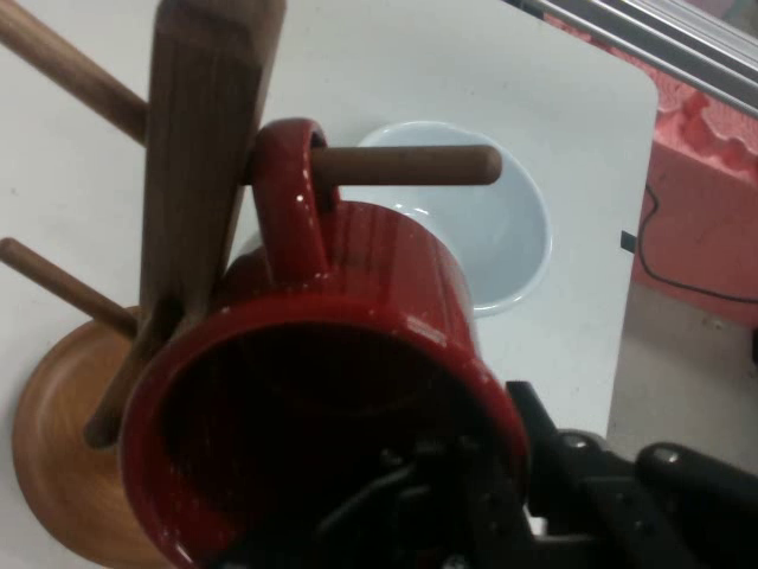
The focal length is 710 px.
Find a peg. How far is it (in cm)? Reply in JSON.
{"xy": [415, 164], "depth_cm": 16.0}
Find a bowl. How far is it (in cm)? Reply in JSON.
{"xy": [509, 227], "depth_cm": 47.4}
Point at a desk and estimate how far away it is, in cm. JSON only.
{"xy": [391, 61], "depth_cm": 57.6}
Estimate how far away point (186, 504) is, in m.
0.17
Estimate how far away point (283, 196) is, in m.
0.15
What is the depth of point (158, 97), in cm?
14.8
